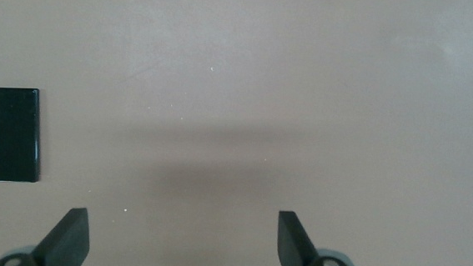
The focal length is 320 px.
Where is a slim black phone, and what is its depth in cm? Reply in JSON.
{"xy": [16, 105], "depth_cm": 53.1}
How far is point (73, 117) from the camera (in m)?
0.541
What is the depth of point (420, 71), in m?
0.558
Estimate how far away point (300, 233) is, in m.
0.125
